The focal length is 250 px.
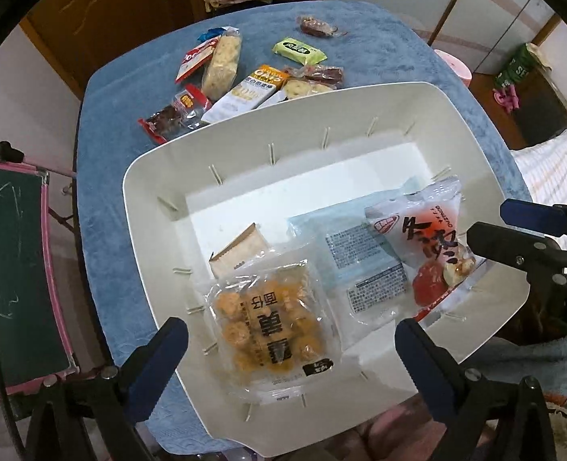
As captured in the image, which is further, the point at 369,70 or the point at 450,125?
the point at 369,70

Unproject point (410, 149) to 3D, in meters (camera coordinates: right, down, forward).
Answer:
(0.155, -0.103, 0.265)

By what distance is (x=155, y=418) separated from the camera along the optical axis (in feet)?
0.615

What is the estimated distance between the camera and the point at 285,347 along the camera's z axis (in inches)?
6.56

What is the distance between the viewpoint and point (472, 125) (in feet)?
0.943

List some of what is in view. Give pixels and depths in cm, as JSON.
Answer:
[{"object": "beige cracker pack", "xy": [238, 251], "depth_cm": 22.0}, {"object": "white bin", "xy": [250, 146], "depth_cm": 21.5}, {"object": "orange snack packet", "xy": [270, 331], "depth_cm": 17.0}, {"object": "long cracker pack", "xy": [222, 66], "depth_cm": 22.6}, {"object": "light blue packet", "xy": [355, 255], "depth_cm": 20.3}, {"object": "green packet", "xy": [298, 52], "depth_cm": 28.5}]

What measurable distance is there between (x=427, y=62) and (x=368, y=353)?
0.481 m

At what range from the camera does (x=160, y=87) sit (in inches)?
11.26

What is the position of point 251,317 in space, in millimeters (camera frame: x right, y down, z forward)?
(-24, 64, 173)

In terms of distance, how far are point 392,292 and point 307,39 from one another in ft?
1.279

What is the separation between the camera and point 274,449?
0.121 m

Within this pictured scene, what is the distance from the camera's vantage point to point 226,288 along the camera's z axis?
0.182m

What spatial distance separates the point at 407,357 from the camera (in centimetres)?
8.6

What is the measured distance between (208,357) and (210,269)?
0.085 m

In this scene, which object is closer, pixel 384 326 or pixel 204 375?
pixel 204 375

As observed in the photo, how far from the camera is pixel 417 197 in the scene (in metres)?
0.184

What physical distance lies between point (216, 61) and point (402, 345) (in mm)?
308

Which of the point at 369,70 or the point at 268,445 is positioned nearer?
the point at 268,445
